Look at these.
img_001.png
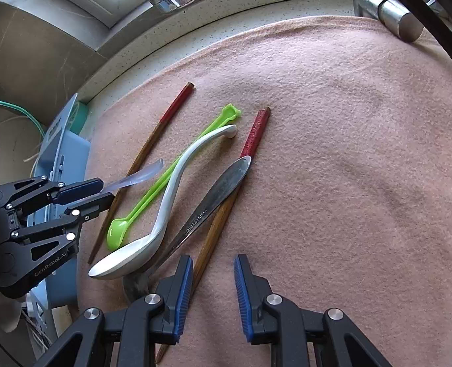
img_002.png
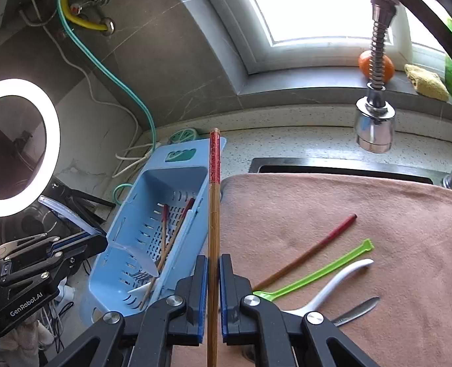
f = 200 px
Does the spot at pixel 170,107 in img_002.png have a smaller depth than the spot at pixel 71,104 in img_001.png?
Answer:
no
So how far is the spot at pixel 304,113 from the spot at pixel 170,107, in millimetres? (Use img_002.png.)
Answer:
approximately 333mm
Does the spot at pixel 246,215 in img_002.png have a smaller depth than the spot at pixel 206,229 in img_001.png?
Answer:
no
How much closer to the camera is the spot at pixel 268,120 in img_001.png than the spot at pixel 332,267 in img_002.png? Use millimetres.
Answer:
57mm
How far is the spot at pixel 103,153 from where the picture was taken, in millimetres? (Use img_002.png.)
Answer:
approximately 502mm
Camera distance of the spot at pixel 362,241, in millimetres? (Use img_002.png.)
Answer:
approximately 192mm
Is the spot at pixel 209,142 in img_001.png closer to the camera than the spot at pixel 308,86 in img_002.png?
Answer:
yes
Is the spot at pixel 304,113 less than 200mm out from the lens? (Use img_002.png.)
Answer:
no
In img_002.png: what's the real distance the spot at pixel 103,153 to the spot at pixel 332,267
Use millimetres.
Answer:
approximately 589mm
